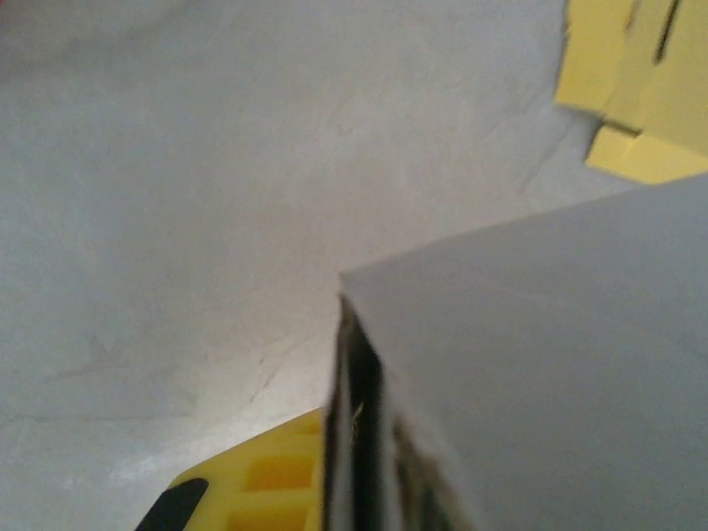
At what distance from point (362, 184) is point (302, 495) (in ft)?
0.534

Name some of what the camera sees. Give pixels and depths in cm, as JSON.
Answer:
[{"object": "desk", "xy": [167, 221], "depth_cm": 17.3}]

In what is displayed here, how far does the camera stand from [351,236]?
20.7cm

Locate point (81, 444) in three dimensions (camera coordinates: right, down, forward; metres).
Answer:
(-0.106, 0.070, 0.171)

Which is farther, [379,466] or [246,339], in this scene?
[246,339]

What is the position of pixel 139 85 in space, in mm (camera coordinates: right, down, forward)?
(-78, -68, 163)

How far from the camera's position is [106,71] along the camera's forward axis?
158 millimetres

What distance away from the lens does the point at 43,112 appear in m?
0.152

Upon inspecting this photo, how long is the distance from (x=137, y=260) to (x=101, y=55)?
0.076m

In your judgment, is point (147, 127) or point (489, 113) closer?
point (147, 127)

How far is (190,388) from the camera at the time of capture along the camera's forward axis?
0.609 ft

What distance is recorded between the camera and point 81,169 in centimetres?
15.9

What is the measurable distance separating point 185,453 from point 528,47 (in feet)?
0.881

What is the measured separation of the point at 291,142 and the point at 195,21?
5.8 cm

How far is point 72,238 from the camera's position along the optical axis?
0.526 ft

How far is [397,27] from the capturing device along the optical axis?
0.665 ft

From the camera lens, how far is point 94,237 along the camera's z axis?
0.535ft

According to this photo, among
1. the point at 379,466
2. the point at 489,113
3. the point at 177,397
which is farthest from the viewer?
the point at 489,113
